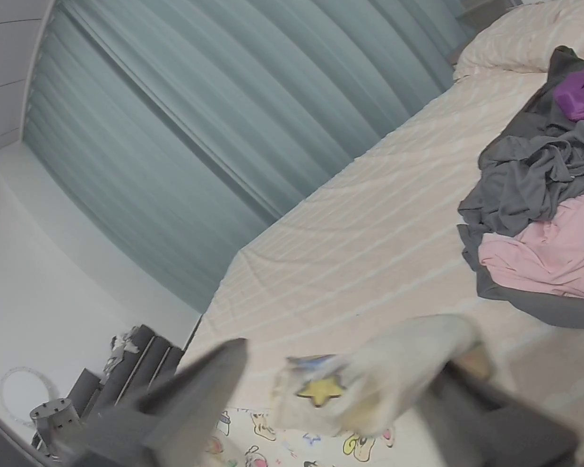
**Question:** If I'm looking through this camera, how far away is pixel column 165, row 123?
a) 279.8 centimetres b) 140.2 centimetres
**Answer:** b

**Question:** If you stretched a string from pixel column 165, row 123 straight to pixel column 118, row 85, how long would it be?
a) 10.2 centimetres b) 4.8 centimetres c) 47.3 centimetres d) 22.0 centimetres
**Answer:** c

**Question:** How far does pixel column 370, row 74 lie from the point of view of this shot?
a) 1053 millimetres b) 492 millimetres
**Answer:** a

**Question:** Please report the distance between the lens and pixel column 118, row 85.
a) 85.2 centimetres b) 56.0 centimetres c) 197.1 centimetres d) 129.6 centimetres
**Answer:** d

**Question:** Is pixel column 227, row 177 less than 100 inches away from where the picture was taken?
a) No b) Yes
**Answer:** b

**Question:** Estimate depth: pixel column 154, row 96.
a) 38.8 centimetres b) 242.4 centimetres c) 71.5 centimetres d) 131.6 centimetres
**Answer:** d

